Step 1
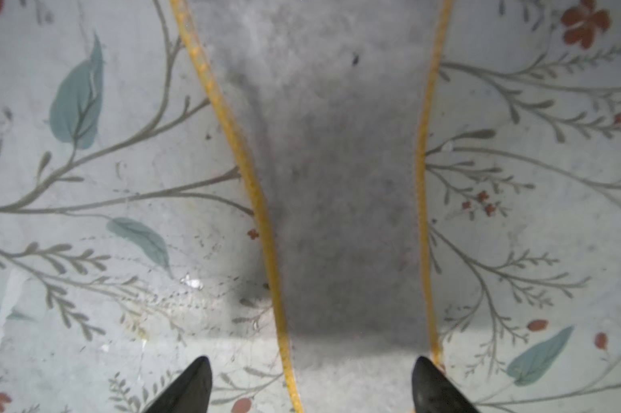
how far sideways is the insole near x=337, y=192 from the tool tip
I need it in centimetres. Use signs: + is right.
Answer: +0.7
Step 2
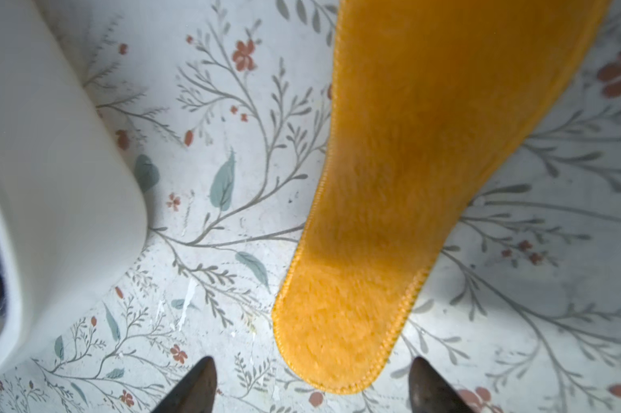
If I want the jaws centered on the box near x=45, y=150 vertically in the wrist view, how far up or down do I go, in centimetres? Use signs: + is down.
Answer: -6.1
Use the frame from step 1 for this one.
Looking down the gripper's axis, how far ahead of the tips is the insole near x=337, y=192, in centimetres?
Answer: 2.7
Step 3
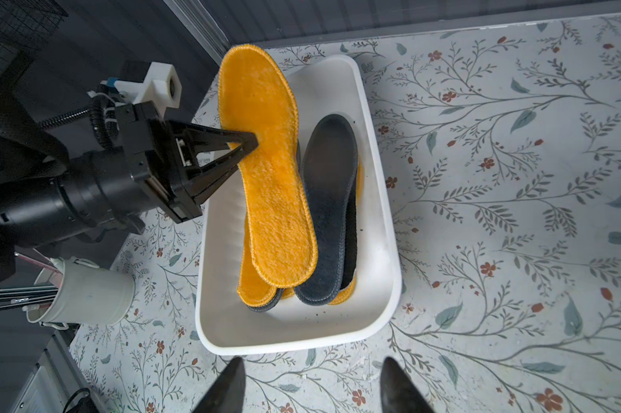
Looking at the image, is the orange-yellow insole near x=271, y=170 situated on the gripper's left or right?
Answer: left
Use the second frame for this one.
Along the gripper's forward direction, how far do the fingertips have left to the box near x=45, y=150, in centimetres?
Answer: 5.2
